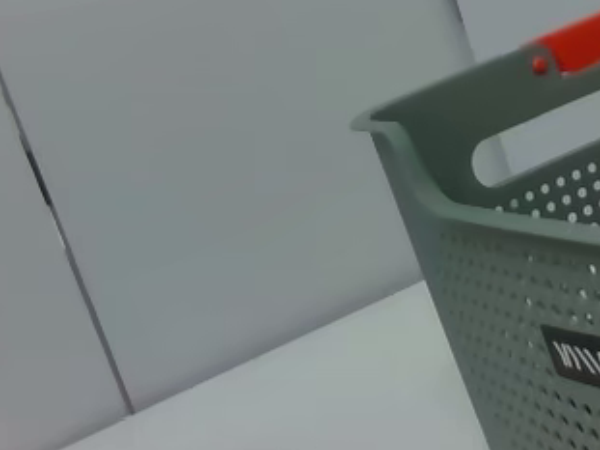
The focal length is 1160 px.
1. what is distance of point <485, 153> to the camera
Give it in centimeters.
From where the picture was taken, point <485, 153> is about 98.1cm away.
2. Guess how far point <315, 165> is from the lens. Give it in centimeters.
Point <315, 165> is at a depth of 93.1cm.
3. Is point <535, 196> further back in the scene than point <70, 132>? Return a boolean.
false
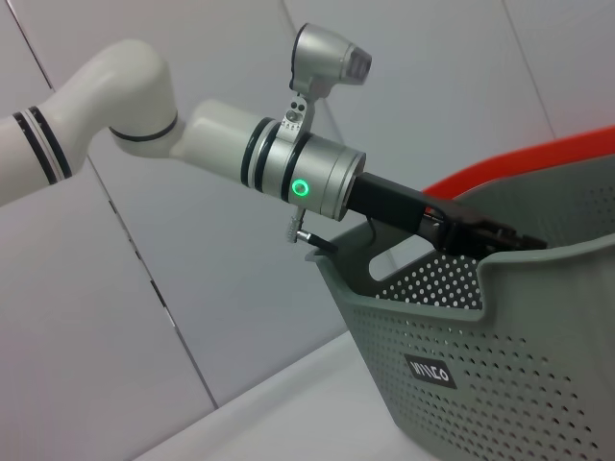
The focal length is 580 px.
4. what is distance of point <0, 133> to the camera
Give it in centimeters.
From where the picture was taken, point <0, 133> is about 45.4cm away.
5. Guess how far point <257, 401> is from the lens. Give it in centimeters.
Point <257, 401> is at a depth of 81.8cm.
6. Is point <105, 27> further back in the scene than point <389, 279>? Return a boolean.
true
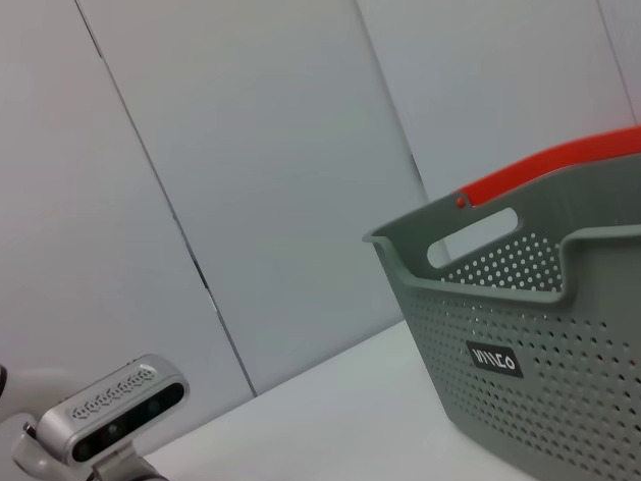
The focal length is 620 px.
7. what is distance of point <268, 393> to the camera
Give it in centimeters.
From where the picture was taken, point <268, 393> is about 87.1cm away.
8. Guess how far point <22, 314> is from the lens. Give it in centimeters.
Point <22, 314> is at a depth of 80.9cm.
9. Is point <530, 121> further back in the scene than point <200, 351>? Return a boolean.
false
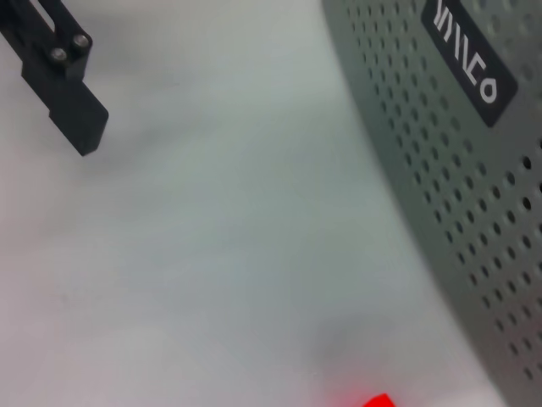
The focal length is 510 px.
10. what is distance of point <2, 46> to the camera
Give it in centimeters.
From where the picture was taken, point <2, 46> is about 30.0cm away.
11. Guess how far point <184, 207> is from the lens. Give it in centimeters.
Point <184, 207> is at a depth of 26.6cm.
